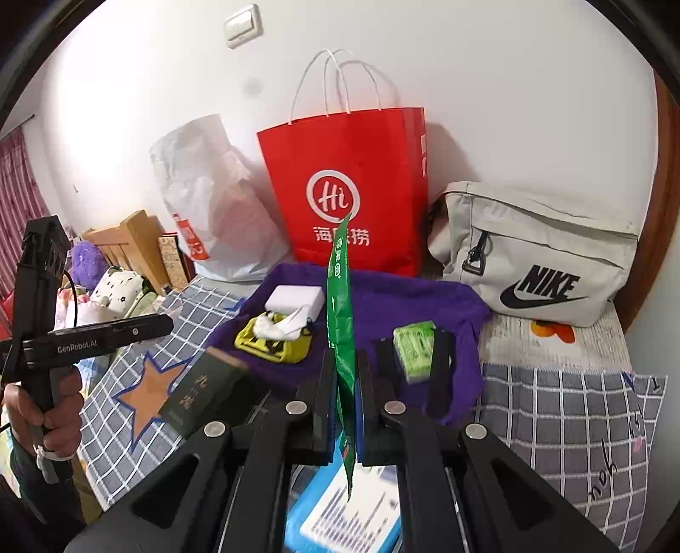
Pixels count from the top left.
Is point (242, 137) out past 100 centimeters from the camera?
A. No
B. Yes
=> A. No
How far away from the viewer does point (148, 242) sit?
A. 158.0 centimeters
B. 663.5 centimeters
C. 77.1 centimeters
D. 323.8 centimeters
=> C. 77.1 centimeters
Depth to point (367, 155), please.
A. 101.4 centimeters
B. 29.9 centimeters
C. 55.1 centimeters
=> B. 29.9 centimeters
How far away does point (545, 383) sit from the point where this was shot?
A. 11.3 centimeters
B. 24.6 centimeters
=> B. 24.6 centimeters
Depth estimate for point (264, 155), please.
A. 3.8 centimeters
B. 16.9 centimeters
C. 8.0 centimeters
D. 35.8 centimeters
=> D. 35.8 centimeters
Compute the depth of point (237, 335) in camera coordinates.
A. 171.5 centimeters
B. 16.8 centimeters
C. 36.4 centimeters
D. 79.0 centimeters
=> C. 36.4 centimeters
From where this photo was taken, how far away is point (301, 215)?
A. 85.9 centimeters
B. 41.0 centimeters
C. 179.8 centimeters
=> B. 41.0 centimeters
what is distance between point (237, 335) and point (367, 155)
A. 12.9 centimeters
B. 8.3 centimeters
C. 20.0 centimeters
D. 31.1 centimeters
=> D. 31.1 centimeters
